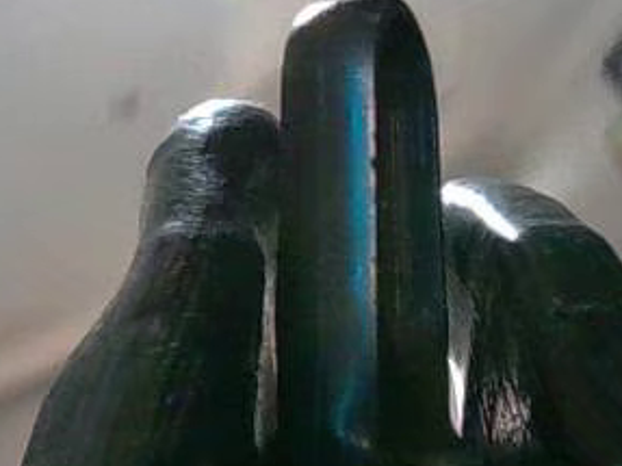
Looking through the camera, the spot at pixel [395, 14] is about 8.1 cm away.
The spot at pixel [306, 302] lies at roughly 7.7 cm from the camera.
Taking depth into account, the spot at pixel [371, 29] and the spot at pixel [321, 87] are 0.7 cm apart.
